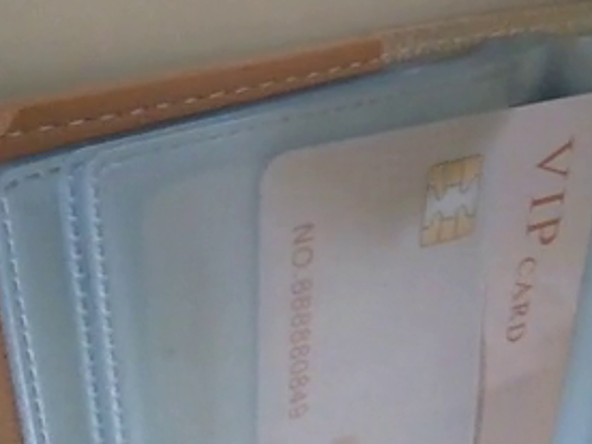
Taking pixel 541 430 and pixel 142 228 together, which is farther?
pixel 541 430

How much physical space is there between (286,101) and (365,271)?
0.024m

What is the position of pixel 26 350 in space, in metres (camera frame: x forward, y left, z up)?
(0.084, 0.027, -0.013)

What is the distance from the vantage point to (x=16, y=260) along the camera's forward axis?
79 millimetres

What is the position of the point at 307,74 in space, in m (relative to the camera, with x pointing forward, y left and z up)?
(0.093, -0.001, 0.016)

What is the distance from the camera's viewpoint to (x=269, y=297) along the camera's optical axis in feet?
0.314

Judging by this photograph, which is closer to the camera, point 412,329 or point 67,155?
point 67,155

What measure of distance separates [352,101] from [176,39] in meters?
0.020

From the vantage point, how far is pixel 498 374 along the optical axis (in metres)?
0.125

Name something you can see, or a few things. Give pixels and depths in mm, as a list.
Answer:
- pale chip card (359, 324): 105 mm
- VIP card (541, 239): 117 mm

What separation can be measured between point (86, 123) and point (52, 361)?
24 mm

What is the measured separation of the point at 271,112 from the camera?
3.45 inches

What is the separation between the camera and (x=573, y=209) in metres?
0.118

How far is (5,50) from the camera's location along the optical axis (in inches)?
3.07

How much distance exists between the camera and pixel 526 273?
0.118 meters

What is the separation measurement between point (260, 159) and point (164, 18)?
17mm

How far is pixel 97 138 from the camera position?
0.082m

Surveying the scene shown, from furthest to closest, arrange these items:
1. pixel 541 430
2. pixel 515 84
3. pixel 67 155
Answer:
1. pixel 541 430
2. pixel 515 84
3. pixel 67 155
